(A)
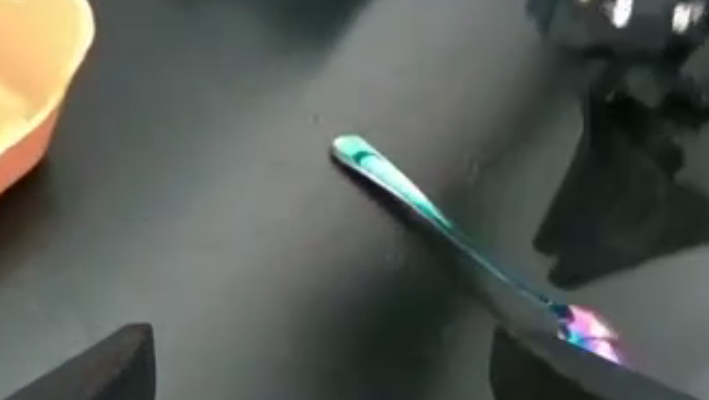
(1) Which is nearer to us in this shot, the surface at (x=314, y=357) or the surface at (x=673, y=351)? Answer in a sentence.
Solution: In the depth comparison of the surface at (x=314, y=357) and the surface at (x=673, y=351), the closer one is the surface at (x=314, y=357).
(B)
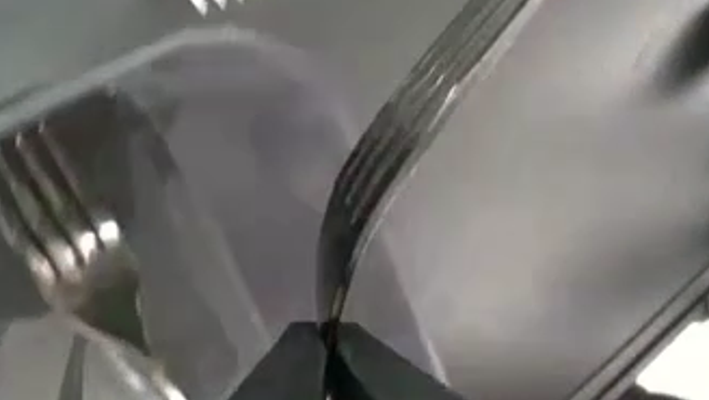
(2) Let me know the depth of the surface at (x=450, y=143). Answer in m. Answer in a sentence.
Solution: The camera is separated from the surface at (x=450, y=143) by 0.226 metres.
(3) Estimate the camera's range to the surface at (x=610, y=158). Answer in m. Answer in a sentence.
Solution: The image puts the surface at (x=610, y=158) at a depth of 0.272 metres.
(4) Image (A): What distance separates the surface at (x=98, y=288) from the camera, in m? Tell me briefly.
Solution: The depth of the surface at (x=98, y=288) is 0.281 metres.
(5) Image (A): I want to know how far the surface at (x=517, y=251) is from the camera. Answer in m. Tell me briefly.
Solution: The surface at (x=517, y=251) sits 0.384 metres from the camera.
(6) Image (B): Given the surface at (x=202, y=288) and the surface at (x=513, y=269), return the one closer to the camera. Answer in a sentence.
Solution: Of the surface at (x=202, y=288) and the surface at (x=513, y=269), nearest the camera position is the surface at (x=202, y=288).
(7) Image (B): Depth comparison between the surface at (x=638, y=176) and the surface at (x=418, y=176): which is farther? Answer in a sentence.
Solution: Of the surface at (x=638, y=176) and the surface at (x=418, y=176), the one with the larger depth is the surface at (x=638, y=176).
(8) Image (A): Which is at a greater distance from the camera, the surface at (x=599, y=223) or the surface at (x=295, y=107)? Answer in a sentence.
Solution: Ranking the surface at (x=599, y=223) and the surface at (x=295, y=107) by depth, the farther comes out as the surface at (x=295, y=107).
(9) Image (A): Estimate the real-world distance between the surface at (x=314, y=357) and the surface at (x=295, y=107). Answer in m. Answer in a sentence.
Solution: Measured point to point, the surface at (x=314, y=357) and the surface at (x=295, y=107) are 0.142 metres apart.
